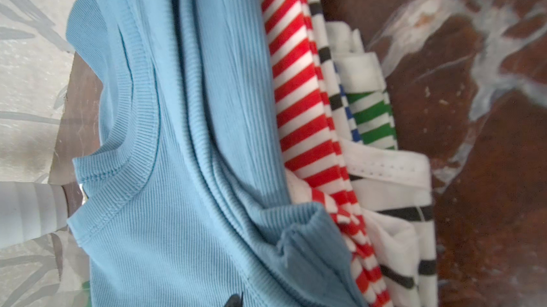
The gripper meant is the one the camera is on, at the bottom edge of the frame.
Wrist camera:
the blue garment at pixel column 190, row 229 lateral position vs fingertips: 5.4 cm to the left
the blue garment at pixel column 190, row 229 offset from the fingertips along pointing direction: 3.6 cm
